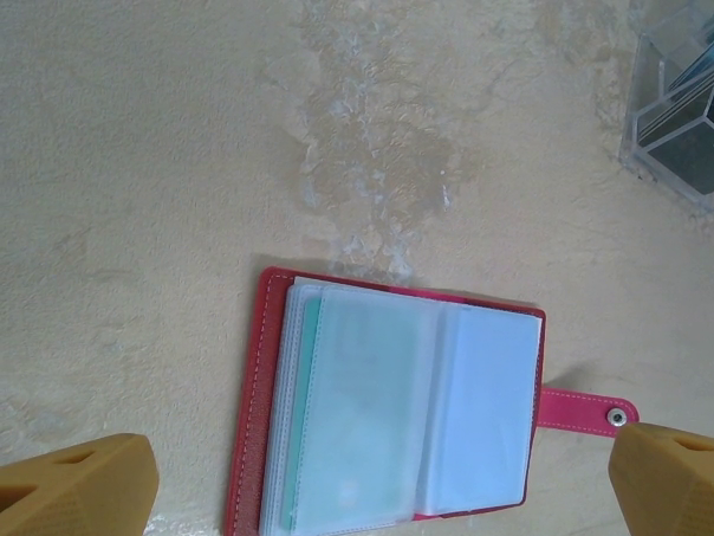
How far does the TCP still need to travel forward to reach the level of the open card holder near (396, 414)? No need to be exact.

8 centimeters

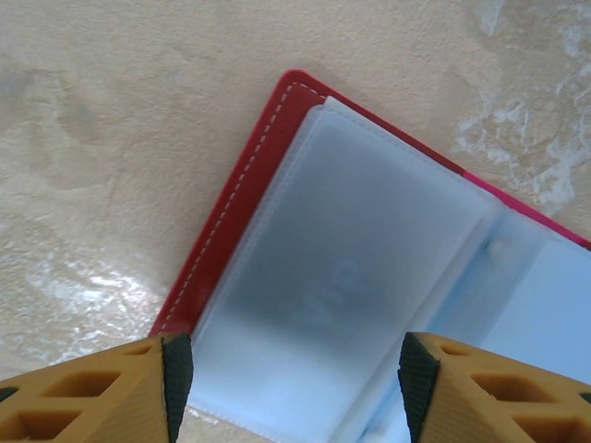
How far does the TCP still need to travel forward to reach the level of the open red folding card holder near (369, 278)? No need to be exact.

2 centimeters

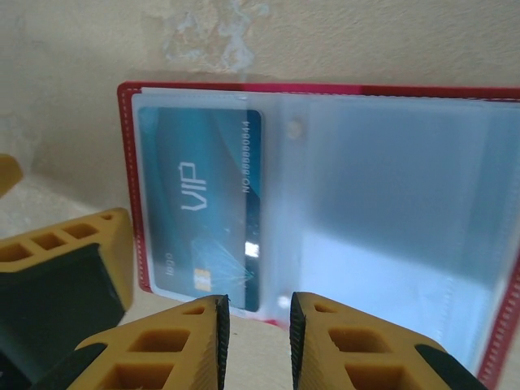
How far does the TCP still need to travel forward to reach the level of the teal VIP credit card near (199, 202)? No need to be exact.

5 centimeters

